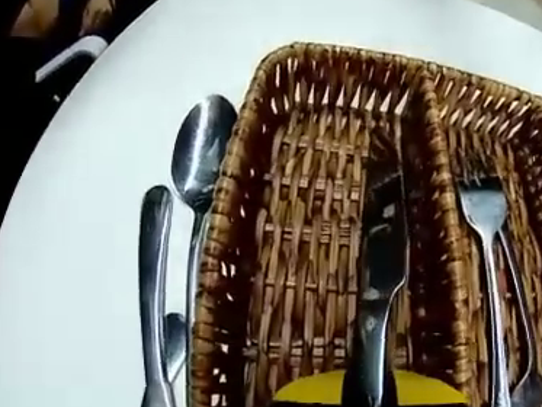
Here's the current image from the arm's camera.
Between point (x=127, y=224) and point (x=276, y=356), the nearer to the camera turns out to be point (x=276, y=356).
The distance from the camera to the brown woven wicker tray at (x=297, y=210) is 155 mm.
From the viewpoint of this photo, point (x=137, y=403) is 117 mm away.
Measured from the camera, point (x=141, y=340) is 133 mm away.
